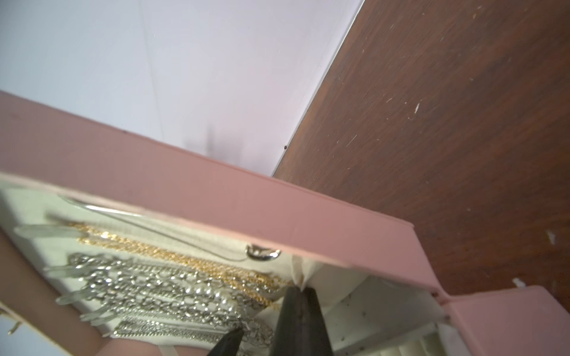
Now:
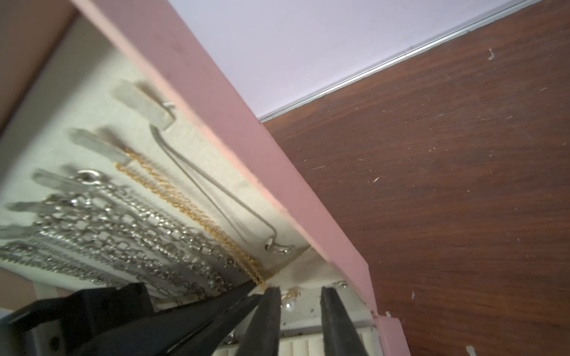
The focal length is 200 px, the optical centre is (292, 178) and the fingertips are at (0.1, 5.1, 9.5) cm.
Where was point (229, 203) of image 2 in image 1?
[181, 228]
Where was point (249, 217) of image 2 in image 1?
[210, 234]
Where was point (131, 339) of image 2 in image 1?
out of view
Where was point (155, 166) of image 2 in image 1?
[101, 226]
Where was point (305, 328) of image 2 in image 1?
[364, 340]
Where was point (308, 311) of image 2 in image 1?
[360, 316]
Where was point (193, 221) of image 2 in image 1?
[172, 262]
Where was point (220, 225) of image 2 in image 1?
[196, 256]
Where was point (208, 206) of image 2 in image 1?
[168, 241]
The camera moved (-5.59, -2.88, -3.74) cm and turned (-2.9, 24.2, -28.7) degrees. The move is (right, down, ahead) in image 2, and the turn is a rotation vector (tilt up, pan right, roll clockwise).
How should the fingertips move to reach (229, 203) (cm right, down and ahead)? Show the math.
Same point in image 1: (181, 228)
Lens distortion: small
With the camera's turn undone = (181, 228) rotated by (2.9, -24.2, 28.7) degrees = (13, 124)
Shift in x = 13 - 229 = -216 px
Pixels from centre = 13 - 292 = -279 px
Depth = (focal length * move right - pixels from centre * move ahead) / shift = (200 * (-5.59) - (-279) * (-3.74)) / (-216) = (-1118 - 1043.46) / (-216) = -2161.46 / (-216) = 10.0 cm
Right of the camera = (x - centre x) * depth / focal length = (229 - 292) * 10.0 / 200 = -3.1 cm
Down from the camera = (y - centre y) * depth / focal length = (203 - 178) * 10.0 / 200 = 1.2 cm
From the fingertips = (right, down, depth) - fingertips = (-3.1, 1.2, 10.0) - (0.1, 5.1, 9.5) = (-3.2, -3.9, 0.5) cm
Between the fingers? no
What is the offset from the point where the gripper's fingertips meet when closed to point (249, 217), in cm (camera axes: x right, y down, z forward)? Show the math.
Same point in image 1: (210, 234)
Lens distortion: small
With the camera's turn undone = (210, 234) rotated by (2.9, -24.2, 28.7) degrees = (63, 153)
Shift in x = 63 - 249 = -186 px
Pixels from centre = 63 - 292 = -229 px
Depth = (focal length * move right - pixels from centre * move ahead) / shift = (200 * (-5.59) - (-229) * (-3.74)) / (-186) = (-1118 - 856.46) / (-186) = -1974.46 / (-186) = 10.6 cm
Right of the camera ~ -2.3 cm
Down from the camera ~ 1.9 cm
From the fingertips = (right, down, depth) - fingertips = (-2.3, 1.9, 10.6) - (0.1, 5.1, 9.5) = (-2.4, -3.2, 1.1) cm
Between the fingers? no
